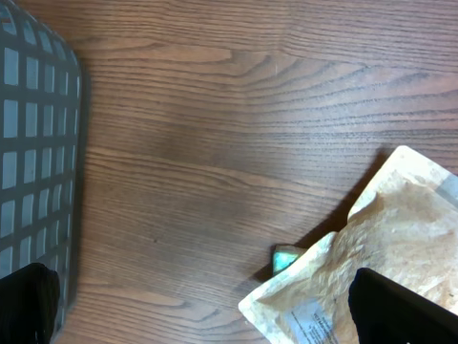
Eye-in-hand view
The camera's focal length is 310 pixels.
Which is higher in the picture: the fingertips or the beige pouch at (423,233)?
The beige pouch at (423,233).
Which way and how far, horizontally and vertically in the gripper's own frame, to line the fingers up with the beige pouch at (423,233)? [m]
0.171m right, 0.073m down.
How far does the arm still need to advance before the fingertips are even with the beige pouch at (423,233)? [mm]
~121mm.
